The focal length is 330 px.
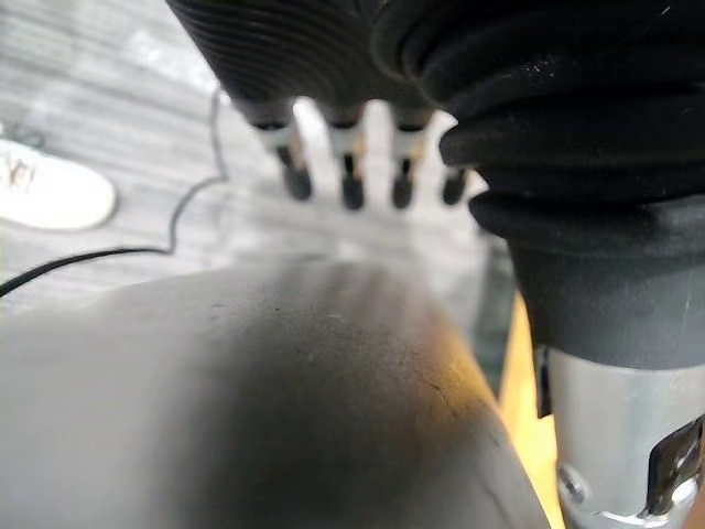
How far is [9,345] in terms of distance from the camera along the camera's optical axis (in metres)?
0.112

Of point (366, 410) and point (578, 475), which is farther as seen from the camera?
point (366, 410)

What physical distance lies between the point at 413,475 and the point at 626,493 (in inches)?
1.72

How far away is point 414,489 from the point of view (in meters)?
0.077

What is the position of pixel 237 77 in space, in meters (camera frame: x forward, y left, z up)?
(0.094, 0.036, 0.055)

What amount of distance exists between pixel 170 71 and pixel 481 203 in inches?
24.77

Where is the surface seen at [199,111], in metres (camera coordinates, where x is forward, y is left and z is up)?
(0.531, 0.261, 0.259)

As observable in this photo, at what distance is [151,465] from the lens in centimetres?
7.4

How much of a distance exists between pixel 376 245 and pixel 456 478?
0.568 metres

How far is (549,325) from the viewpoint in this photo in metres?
0.065

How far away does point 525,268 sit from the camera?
64mm

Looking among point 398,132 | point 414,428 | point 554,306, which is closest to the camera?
point 554,306

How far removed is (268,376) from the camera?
10.4 cm

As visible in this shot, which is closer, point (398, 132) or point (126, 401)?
point (126, 401)

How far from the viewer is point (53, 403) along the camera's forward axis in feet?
0.235

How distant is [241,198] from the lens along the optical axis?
555mm

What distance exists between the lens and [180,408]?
2.82 inches

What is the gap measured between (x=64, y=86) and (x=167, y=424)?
2.075 feet

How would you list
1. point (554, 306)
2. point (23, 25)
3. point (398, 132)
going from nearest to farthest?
1. point (554, 306)
2. point (398, 132)
3. point (23, 25)

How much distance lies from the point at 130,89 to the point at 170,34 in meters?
0.109

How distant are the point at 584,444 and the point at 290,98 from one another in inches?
4.70

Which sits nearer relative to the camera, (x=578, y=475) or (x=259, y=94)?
(x=578, y=475)

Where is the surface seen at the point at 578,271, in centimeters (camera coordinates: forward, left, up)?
(5.6, -3.6, 0.1)
